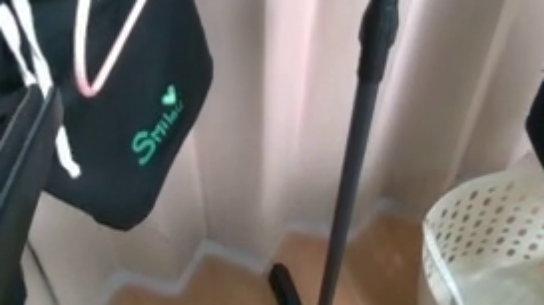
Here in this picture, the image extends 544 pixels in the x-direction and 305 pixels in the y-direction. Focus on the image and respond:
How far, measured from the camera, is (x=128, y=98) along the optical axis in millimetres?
668

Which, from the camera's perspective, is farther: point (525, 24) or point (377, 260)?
point (377, 260)

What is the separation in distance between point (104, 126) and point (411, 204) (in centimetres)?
94.3

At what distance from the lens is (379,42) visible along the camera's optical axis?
0.591 m

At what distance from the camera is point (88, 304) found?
49.73 inches

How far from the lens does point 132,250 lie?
1.221 m

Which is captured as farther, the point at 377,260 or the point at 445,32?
the point at 377,260

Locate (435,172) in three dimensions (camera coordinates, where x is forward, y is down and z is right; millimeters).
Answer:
(1356, 40, 334)

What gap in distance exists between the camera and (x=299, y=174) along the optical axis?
1.297m

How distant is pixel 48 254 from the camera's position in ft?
3.468

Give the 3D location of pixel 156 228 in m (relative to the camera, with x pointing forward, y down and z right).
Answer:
(1.138, 0.131, -0.201)

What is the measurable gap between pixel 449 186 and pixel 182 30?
2.802 feet

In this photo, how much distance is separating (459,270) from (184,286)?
550 millimetres

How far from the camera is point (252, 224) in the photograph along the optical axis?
49.06 inches

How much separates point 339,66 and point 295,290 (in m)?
0.497

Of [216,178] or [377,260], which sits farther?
[377,260]

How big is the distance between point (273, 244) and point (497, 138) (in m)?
0.505

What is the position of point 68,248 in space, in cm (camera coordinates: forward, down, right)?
(109.3, 16.0, -34.2)

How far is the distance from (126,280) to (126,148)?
27.69 inches

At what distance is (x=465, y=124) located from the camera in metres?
1.237

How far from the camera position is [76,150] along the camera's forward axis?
0.600 meters
